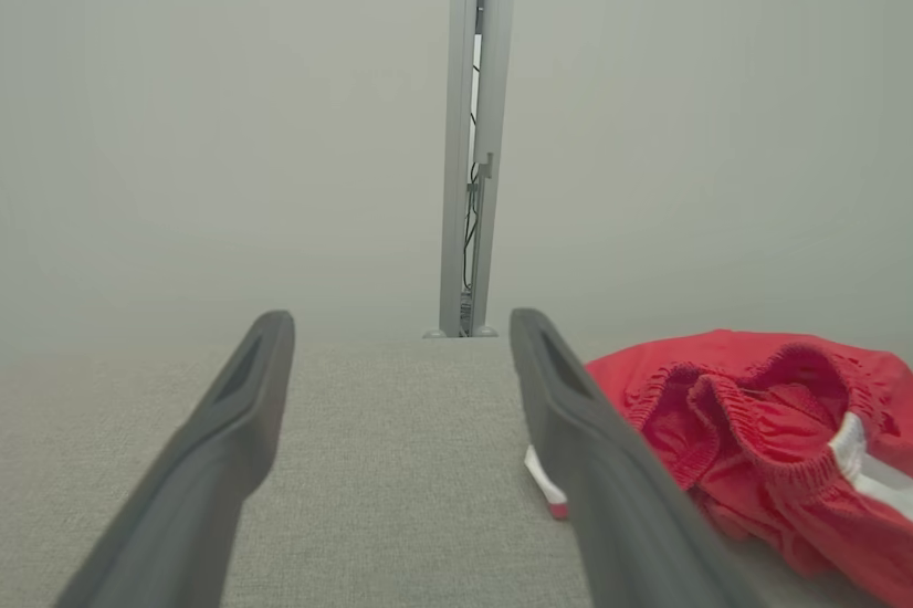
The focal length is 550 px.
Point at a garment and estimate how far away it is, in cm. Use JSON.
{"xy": [793, 452], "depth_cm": 22.8}
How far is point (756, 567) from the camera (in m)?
0.258
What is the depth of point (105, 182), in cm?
70.8
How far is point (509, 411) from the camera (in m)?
0.380
